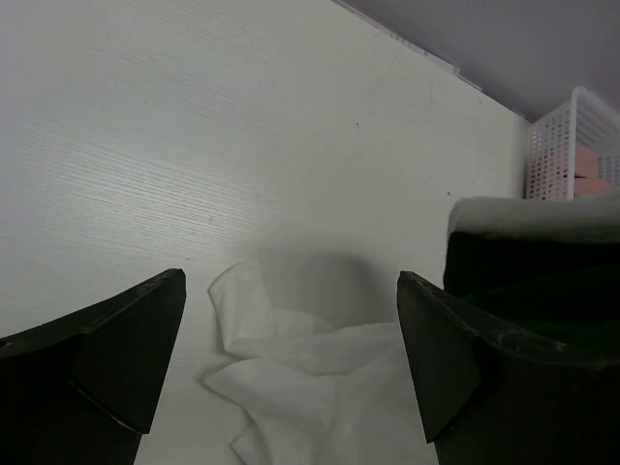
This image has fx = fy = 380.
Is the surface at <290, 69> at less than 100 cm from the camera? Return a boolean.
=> True
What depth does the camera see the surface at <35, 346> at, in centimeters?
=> That's 7.5 cm.
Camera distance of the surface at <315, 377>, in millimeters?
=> 424 mm, roughly.
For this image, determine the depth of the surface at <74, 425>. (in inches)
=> Maybe 3.1 in.
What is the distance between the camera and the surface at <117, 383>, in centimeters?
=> I'd estimate 9.8 cm.
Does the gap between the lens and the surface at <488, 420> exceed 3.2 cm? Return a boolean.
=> True
